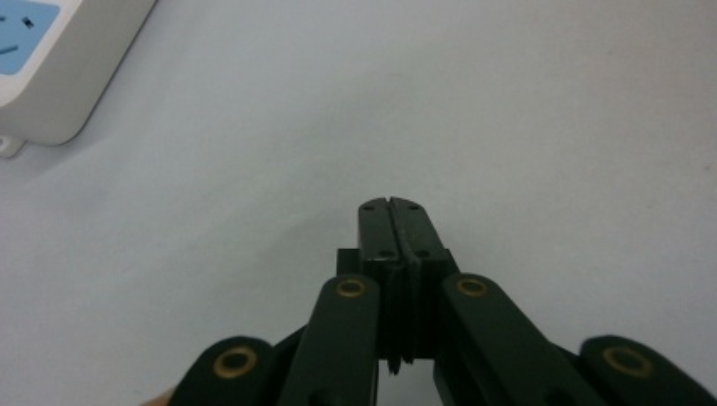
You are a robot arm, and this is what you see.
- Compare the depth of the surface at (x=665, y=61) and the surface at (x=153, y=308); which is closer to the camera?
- the surface at (x=153, y=308)
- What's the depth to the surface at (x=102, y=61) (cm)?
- 15.9 centimeters
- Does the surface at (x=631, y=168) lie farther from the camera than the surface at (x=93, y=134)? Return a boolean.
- false
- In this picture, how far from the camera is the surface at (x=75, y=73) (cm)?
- 14.8 centimeters
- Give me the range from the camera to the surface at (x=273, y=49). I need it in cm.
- 16.7 centimeters
